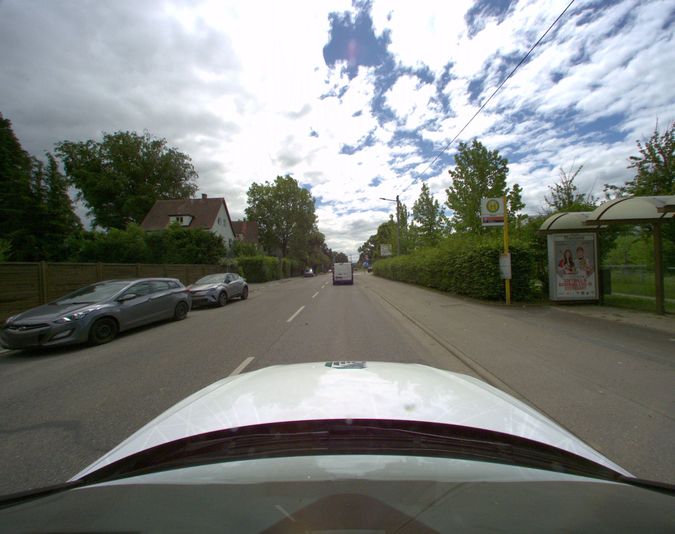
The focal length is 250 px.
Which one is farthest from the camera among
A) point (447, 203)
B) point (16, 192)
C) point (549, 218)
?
point (16, 192)

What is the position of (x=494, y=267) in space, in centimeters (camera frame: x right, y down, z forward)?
(525, 8, 869)

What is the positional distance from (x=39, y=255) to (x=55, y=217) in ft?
11.3

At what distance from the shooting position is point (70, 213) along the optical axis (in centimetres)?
2221

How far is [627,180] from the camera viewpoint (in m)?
11.4

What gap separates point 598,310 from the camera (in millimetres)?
6739

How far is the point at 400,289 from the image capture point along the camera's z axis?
1513 centimetres

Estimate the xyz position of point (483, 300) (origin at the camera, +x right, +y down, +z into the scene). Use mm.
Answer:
(5023, 1235, 8959)

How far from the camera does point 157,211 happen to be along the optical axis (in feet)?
113

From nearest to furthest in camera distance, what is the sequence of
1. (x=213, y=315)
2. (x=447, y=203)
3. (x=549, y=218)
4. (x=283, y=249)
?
(x=549, y=218) → (x=213, y=315) → (x=447, y=203) → (x=283, y=249)

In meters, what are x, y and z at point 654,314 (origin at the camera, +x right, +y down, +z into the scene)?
(7.44, 1.15, 6.01)

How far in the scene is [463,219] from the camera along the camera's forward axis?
1414 centimetres

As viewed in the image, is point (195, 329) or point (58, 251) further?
point (58, 251)

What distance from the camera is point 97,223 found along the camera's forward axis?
43.7m

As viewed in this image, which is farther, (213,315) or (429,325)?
(213,315)

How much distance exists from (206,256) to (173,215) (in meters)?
17.1

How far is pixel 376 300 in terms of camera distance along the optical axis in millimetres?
11205

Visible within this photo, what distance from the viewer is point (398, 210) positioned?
2819cm

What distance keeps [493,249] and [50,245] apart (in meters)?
30.5

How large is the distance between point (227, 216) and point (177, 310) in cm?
3220

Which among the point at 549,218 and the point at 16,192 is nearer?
the point at 549,218

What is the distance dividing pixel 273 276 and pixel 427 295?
87.3 feet

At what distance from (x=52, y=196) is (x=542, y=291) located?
34629 mm
